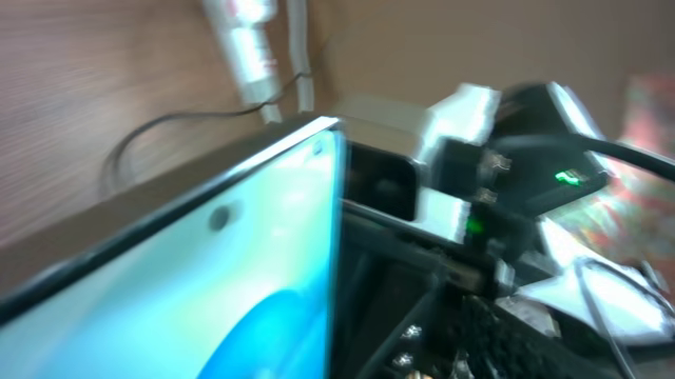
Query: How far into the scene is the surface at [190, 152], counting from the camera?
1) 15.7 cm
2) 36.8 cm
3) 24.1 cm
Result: 2)
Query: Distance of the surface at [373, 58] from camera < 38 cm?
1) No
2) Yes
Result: 1)
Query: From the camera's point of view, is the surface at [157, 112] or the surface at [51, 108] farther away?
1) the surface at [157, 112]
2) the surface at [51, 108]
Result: 1)
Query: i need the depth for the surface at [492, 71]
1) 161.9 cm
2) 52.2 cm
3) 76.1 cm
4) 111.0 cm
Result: 3)
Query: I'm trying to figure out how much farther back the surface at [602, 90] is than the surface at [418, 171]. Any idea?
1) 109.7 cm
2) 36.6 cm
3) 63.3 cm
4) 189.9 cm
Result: 3)
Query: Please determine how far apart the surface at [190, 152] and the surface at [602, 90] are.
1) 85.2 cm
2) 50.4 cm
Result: 1)
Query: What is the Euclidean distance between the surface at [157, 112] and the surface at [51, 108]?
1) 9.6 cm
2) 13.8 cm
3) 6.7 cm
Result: 1)
